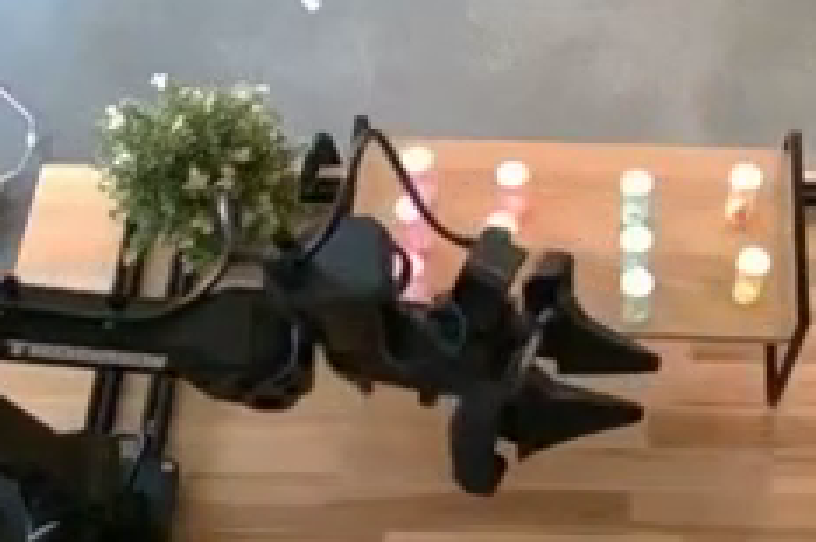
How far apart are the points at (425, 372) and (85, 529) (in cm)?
39.5
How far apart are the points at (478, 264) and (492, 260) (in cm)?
1.1
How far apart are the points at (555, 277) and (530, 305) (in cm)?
2.8
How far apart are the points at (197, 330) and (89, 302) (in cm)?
6.6
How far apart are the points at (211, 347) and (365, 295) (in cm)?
12.6
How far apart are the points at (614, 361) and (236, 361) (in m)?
0.240
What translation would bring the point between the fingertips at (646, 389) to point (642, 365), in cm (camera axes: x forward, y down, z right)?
1.9, -1.5, -0.1
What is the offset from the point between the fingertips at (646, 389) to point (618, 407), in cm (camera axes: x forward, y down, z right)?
-2.4, 1.0, -1.9
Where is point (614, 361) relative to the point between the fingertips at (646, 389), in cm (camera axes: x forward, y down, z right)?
2.6, -1.8, -1.9
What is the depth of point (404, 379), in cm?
71.7
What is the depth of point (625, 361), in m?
0.726
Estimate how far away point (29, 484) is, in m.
0.873
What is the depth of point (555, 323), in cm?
73.5
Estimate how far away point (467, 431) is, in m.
0.636
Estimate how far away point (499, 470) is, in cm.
67.8
